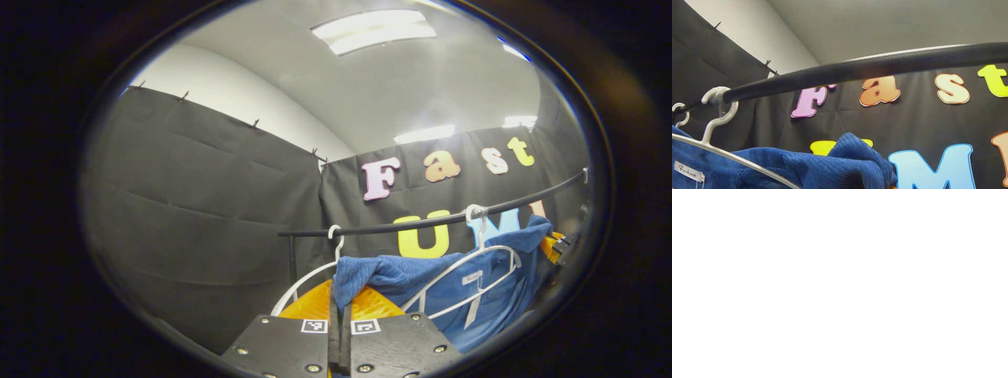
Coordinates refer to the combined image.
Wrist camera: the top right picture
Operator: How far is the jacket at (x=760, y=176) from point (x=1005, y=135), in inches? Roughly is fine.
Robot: From the jacket at (x=760, y=176) to point (x=1005, y=135) it is 33 in.
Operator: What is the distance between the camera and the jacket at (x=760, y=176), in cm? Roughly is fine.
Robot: The jacket at (x=760, y=176) lies at roughly 17 cm from the camera.
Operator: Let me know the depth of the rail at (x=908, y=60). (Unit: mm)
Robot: Along the camera's viewing axis, the rail at (x=908, y=60) is 110 mm out.
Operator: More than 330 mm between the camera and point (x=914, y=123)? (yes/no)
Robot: yes
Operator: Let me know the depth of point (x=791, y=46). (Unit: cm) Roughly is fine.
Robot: Looking through the camera, point (x=791, y=46) is about 219 cm away.
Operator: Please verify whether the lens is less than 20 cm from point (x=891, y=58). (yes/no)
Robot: yes
